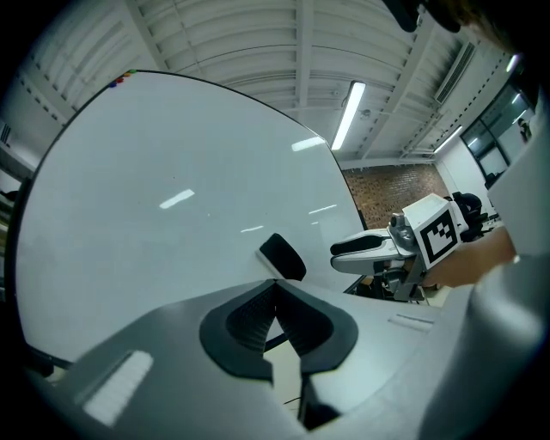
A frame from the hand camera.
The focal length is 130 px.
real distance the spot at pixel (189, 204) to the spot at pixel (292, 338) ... 0.246 metres.
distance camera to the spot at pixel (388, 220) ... 2.368 metres.
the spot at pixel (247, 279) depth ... 0.225 metres.
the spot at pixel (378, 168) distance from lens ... 2.794 metres.
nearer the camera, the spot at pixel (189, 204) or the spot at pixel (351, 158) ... The spot at pixel (189, 204).
